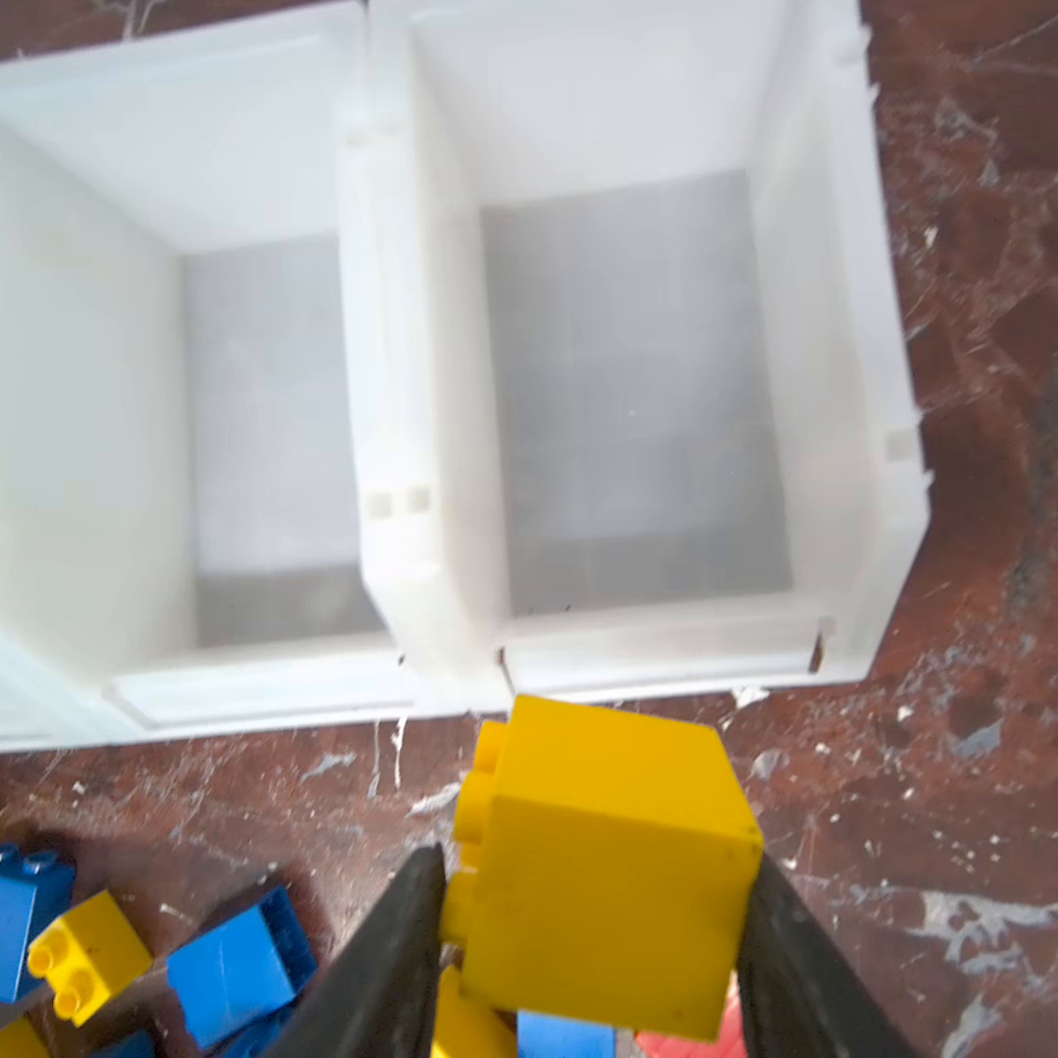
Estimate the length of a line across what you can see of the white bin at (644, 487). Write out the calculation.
Physical size ≈ 13.0 cm
Edges: (357, 358), (899, 322)
Size in pixels = √((899 - 357)² + (358 - 322)²) = 543 px
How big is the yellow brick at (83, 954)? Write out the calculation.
Physical size ≈ 3.2 cm
Edges: (58, 917), (112, 996)
Size in pixels = √((112 - 58)² + (996 - 917)²) = 96 px
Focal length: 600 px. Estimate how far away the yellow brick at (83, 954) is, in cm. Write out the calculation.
Depth = focal length · physical size / size in pixels = 600 · 3.2 / 96 = 20.0 cm
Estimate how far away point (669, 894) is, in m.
0.09
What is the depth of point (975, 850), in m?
0.20
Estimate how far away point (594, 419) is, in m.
0.22
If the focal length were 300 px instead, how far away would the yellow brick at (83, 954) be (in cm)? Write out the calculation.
Depth = focal length · physical size / size in pixels = 300 · 3.2 / 96 = 10.0 cm
